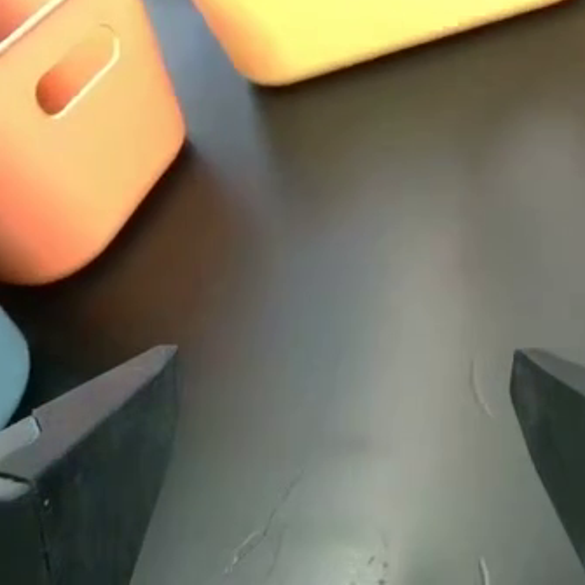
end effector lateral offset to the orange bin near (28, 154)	Left 0.13m
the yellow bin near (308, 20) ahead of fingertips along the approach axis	0.28m
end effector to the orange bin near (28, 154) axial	0.17m
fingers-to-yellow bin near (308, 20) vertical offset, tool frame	Up 0.08m
